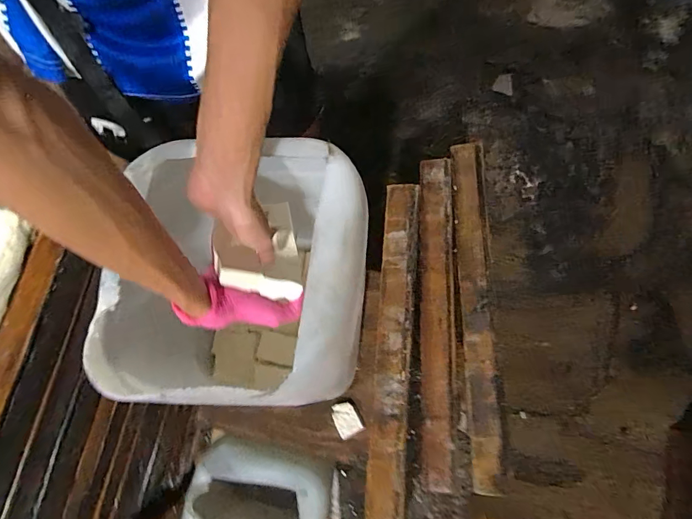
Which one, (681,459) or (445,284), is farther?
(681,459)

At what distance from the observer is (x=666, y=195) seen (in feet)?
4.267

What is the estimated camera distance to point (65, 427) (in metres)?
0.485

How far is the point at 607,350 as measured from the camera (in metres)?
1.189

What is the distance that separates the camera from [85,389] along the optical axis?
0.504m

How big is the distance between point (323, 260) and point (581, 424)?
1.114 m

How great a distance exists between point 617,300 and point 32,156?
4.533ft

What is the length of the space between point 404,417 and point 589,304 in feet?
2.932

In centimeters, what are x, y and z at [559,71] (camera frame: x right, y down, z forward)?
(69.6, -61.1, 137.9)

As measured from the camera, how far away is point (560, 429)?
1.153 meters

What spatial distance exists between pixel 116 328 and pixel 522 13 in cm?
158.6

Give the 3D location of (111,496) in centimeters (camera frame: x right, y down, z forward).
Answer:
(-37.8, 38.2, 64.0)

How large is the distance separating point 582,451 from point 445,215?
0.892 metres

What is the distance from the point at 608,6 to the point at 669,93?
355mm

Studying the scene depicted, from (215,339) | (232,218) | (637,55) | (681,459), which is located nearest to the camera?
(232,218)

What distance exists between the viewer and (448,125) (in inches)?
53.41

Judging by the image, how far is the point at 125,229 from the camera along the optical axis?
0.303 meters

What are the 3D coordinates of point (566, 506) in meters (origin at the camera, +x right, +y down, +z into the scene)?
(0.592, 0.665, 1.094)

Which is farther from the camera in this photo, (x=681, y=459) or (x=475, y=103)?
(x=475, y=103)

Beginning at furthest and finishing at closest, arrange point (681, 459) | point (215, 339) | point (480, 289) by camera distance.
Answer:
point (681, 459) → point (215, 339) → point (480, 289)

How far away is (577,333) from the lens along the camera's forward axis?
47.90 inches

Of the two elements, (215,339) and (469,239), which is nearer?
(469,239)

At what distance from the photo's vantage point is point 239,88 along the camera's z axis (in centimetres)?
33.8
